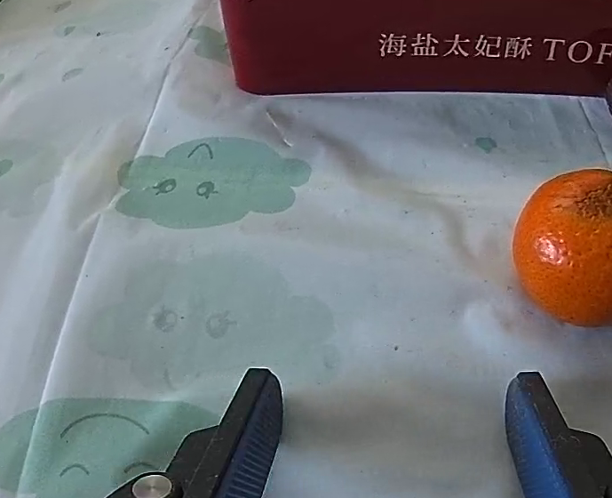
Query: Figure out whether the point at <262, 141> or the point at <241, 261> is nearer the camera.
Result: the point at <241, 261>
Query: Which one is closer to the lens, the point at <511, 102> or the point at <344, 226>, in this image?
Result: the point at <344, 226>
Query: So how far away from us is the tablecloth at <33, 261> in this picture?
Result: 17 cm
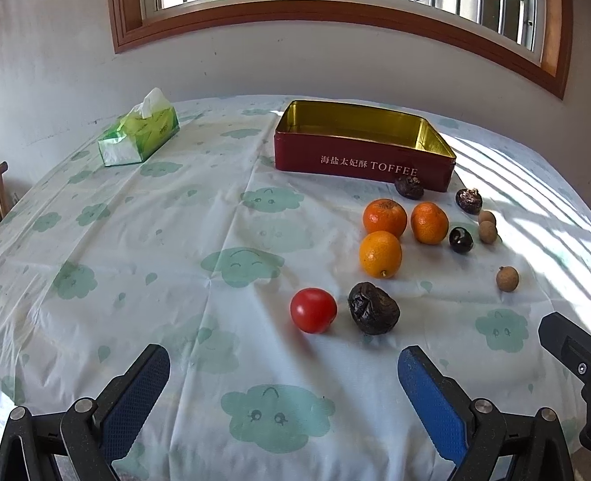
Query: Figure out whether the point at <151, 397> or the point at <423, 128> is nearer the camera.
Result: the point at <151, 397>
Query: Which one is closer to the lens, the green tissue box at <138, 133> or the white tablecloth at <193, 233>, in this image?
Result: the white tablecloth
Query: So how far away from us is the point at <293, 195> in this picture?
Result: 30 cm
